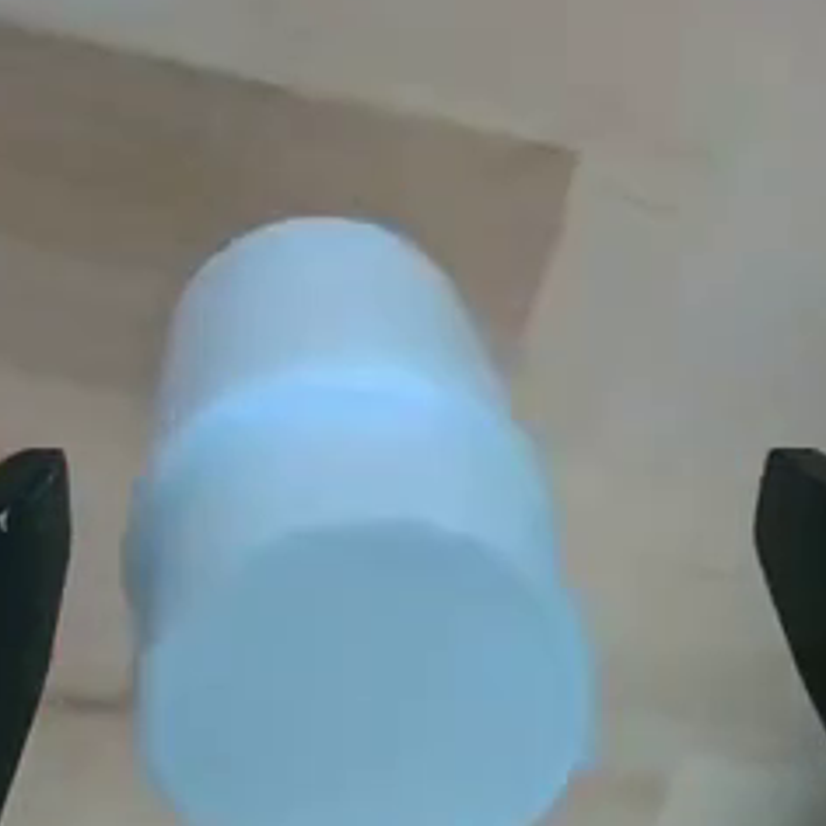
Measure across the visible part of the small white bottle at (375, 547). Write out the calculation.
Actual size ≈ 3.4 cm
Edge pixels: (132, 607), (550, 505)
Apparent size = sqrt((550 - 132)^2 + (607 - 505)^2) = 430 px
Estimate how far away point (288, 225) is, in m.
0.142
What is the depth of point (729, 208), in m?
0.150
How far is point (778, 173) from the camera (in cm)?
14.9
